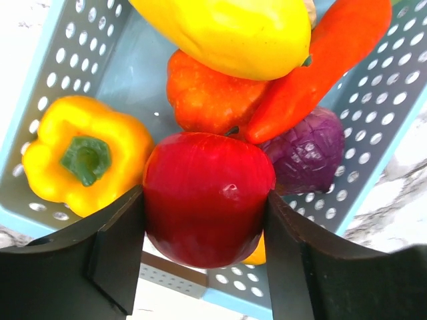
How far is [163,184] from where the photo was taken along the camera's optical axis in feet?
0.39

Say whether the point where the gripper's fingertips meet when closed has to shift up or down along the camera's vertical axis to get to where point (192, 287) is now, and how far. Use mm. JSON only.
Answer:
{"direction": "down", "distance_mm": 64}

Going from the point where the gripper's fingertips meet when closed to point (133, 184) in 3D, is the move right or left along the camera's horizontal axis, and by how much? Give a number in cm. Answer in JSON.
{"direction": "left", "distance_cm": 4.3}

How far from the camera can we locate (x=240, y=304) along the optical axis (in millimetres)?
179

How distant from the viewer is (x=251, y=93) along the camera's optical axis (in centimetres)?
15.8

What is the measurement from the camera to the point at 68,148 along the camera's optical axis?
5.90 inches

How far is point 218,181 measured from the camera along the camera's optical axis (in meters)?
0.11

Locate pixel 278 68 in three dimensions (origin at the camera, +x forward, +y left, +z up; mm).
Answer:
(128, -31, 46)

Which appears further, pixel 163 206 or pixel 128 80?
pixel 128 80

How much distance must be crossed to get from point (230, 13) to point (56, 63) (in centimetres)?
10.3

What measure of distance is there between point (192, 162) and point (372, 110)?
0.15 m

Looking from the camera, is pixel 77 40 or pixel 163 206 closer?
pixel 163 206

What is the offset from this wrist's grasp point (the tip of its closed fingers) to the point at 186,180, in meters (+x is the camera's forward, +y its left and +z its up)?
(-0.035, 0.006, 0.011)

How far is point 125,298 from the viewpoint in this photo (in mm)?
104

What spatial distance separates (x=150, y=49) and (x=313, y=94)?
13.7 cm

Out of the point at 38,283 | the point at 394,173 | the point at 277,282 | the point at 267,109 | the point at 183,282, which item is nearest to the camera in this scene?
the point at 38,283

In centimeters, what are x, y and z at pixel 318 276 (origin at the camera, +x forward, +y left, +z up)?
(6.3, -2.5, -2.7)

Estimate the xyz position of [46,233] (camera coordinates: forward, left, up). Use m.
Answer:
(0.154, 0.101, -0.042)

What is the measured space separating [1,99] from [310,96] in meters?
0.24

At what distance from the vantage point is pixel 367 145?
179mm

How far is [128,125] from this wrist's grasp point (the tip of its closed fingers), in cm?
6.1

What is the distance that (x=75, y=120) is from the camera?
0.481ft

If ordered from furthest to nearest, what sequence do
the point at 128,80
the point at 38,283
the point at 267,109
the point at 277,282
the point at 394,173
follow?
1. the point at 394,173
2. the point at 128,80
3. the point at 267,109
4. the point at 277,282
5. the point at 38,283

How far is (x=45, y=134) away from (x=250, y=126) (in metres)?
0.12

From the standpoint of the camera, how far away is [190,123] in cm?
17.1

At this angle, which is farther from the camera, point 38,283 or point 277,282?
point 277,282

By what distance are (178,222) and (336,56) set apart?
137 mm
